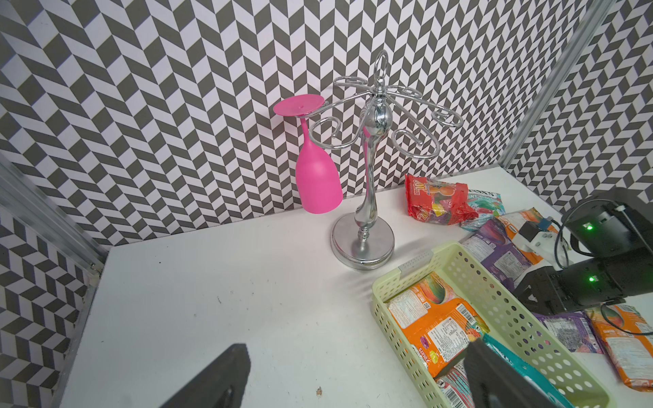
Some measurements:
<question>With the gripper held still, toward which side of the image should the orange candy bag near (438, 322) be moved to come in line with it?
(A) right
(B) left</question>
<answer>(B) left</answer>
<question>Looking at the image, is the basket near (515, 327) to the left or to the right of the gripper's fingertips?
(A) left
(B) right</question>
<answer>(B) right</answer>
